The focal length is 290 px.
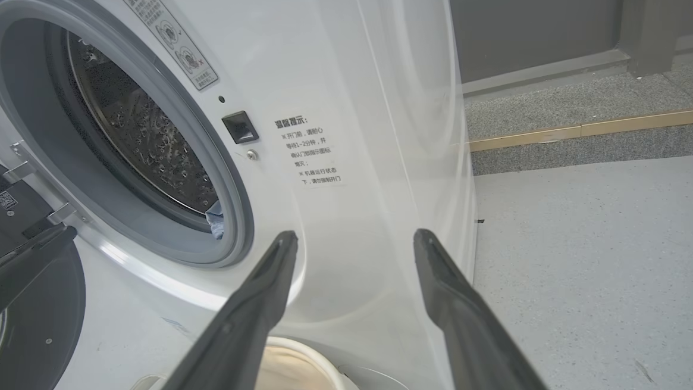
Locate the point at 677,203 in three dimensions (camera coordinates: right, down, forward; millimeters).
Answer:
(694, 17, 560)

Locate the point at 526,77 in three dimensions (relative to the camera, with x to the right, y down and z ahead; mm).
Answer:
(570, -373, 897)

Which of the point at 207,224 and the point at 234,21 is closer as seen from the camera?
the point at 234,21

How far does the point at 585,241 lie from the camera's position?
566mm

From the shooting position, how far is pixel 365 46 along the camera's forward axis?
0.17 meters

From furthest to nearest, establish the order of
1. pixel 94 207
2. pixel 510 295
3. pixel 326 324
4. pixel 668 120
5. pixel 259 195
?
1. pixel 668 120
2. pixel 510 295
3. pixel 94 207
4. pixel 326 324
5. pixel 259 195

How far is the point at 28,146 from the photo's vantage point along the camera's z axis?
36.5 cm

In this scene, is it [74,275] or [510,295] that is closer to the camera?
[74,275]

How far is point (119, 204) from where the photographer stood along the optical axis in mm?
432

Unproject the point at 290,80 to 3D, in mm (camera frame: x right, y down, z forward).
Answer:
(-30, -62, 159)

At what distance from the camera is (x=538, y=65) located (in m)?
0.89

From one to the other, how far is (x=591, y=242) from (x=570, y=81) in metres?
0.53

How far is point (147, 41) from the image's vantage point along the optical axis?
0.656ft

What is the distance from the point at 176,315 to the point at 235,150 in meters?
0.47

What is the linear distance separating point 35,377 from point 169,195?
31.3 cm

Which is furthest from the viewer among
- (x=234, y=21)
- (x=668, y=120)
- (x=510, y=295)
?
(x=668, y=120)

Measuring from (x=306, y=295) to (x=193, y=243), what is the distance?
0.21m

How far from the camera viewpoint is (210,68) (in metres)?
0.20

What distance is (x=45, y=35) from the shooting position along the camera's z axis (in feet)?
1.02

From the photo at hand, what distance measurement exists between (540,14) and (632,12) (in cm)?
22.4

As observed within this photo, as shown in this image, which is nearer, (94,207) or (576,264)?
(94,207)

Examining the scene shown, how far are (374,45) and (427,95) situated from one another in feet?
0.44

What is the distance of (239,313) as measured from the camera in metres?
0.07
